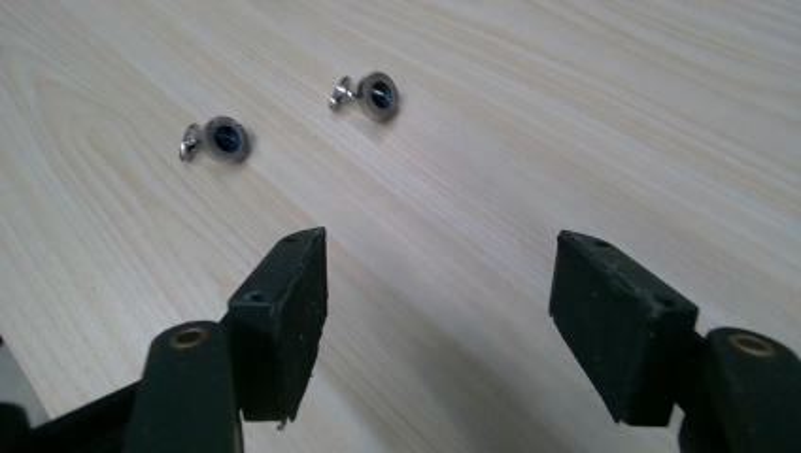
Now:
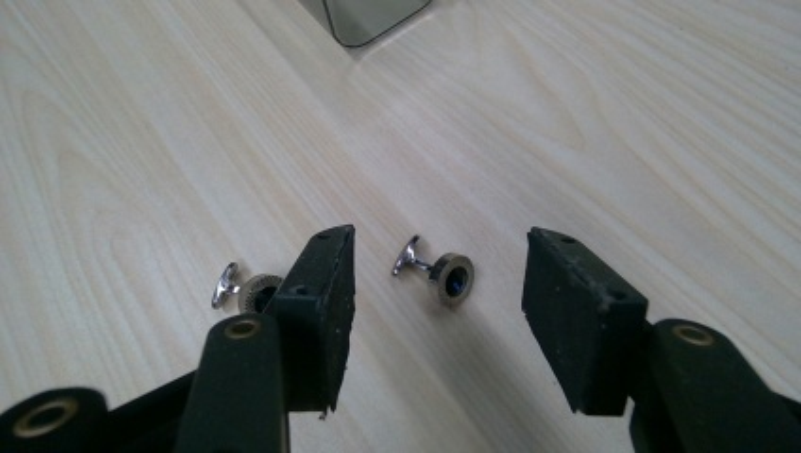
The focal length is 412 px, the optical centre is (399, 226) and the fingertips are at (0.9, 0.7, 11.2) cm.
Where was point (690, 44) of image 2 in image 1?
out of view
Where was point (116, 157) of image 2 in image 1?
[87, 78]
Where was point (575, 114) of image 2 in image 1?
out of view
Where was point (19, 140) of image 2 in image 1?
[0, 81]
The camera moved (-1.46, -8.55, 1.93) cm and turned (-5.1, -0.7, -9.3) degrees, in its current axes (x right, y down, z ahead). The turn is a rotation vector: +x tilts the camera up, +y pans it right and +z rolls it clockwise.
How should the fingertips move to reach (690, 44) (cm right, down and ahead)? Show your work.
Same point in image 1: out of view, so can't triangulate
Depth: about 17.9 cm
Right of the camera: about 12.8 cm
Down from the camera: about -8.0 cm
From the fingertips = (right, down, depth) - fingertips = (12.8, -8.0, 17.9) - (0.9, 0.7, 11.2) = (11.9, -8.7, 6.7) cm
Would the fingertips close on that exact spot? no
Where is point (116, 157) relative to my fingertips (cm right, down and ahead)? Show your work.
Same point in image 1: (87, 78)
Lens distortion: small
Corrected for the turn = (87, 78) rotated by (5.1, 0.7, 9.3) degrees = (114, -14)
Shift in y = -14 - 157 = -171 px
Pixels from centre = -14 - 226 = -240 px
Depth = (focal length * move down - pixels from centre * move ahead) / shift = (412 * (-8.55) - (-240) * 1.93) / (-171) = (-3522.6 - (-463.2)) / (-171) = -3059.4 / (-171) = 17.9 cm
Right of the camera: about -12.5 cm
Down from the camera: about -3.0 cm
From the fingertips = (right, down, depth) - fingertips = (-12.5, -3.0, 17.9) - (0.9, 0.7, 11.2) = (-13.4, -3.7, 6.7) cm
Would the fingertips close on that exact spot? no
